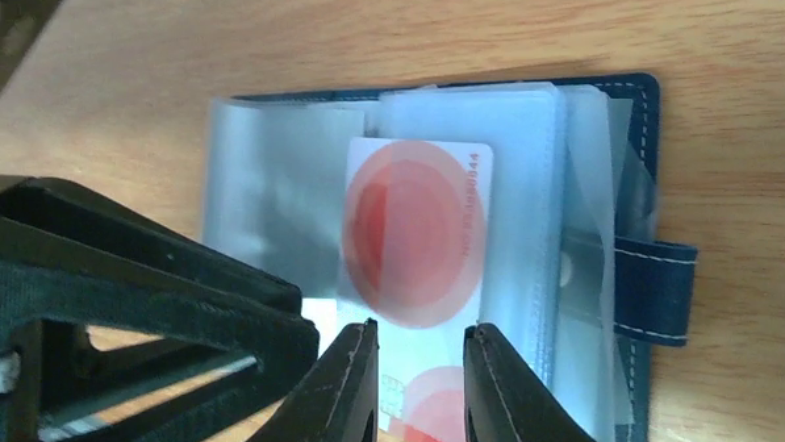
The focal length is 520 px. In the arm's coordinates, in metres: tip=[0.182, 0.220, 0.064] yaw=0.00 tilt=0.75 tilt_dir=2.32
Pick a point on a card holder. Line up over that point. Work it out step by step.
Card holder: pixel (655, 271)
Going straight down, the gripper lands at: (505, 314)
Gap right in the image ≈ 0.034 m
Gap up in the image ≈ 0.013 m
Image right, in the arm's axes = (cos(yaw), sin(yaw)) = (cos(0.00), sin(0.00)) = (1.000, 0.000)
Image up, in the arm's axes = (-sin(yaw), cos(yaw)) = (0.000, 1.000)
Move = gap right × image right + gap up × image up = 0.034 × (1.000, 0.000) + 0.013 × (0.000, 1.000) = (0.034, 0.013) m
Target = tip + move = (0.182, 0.220) + (0.034, 0.013) = (0.216, 0.233) m
Distance to move = √(0.034² + 0.013²) = 0.036 m
Lined up before moving (within 0.02 m)? 0.036 ≥ 0.02, so no
